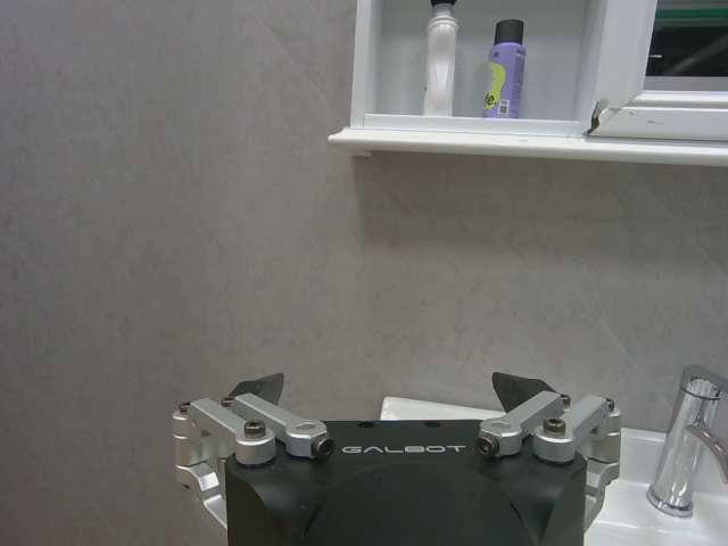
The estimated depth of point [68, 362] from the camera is 79 cm.
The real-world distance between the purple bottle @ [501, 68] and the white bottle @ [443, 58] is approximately 7 cm.
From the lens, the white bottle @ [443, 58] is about 55 cm away.
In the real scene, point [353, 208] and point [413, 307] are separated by 17 cm, point to point.
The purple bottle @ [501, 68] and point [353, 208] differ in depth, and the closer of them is the purple bottle @ [501, 68].
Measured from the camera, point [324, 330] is 70 cm away.
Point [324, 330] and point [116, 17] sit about 58 cm from each other.
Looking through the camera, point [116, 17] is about 68 cm away.
